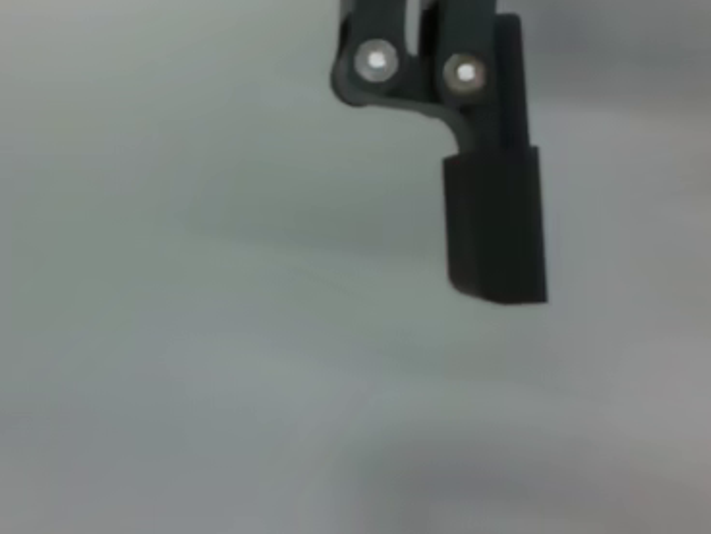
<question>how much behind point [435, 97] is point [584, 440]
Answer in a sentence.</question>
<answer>Point [584, 440] is more remote from the camera than point [435, 97] by 8.0 cm.</answer>
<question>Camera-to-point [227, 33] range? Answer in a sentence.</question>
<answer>The image puts point [227, 33] at a depth of 23.1 cm.</answer>
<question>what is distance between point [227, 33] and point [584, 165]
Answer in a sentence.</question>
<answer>From point [227, 33] to point [584, 165] it is 7.4 cm.</answer>
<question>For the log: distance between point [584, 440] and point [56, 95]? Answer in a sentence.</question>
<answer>The actual distance between point [584, 440] and point [56, 95] is close to 12.0 cm.</answer>
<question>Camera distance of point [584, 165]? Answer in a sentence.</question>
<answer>From the look of it, point [584, 165] is 22.5 cm from the camera.</answer>
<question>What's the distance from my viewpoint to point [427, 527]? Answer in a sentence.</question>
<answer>Relative to the camera, point [427, 527] sits at a depth of 21.0 cm.</answer>
